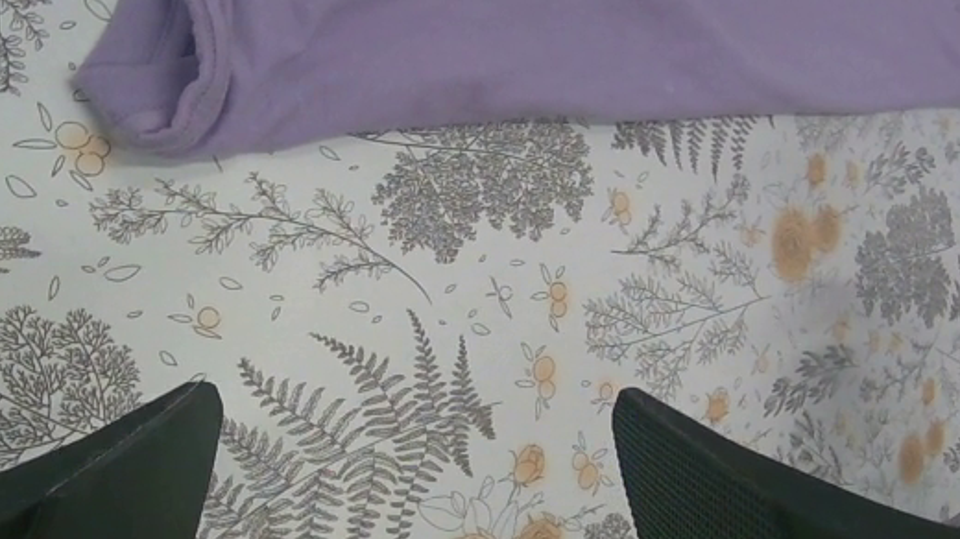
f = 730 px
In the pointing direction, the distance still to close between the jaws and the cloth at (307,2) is 16.2 cm.
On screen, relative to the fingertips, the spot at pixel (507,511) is lower.
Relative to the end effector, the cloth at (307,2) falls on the left.
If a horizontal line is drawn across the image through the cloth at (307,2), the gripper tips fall below it.
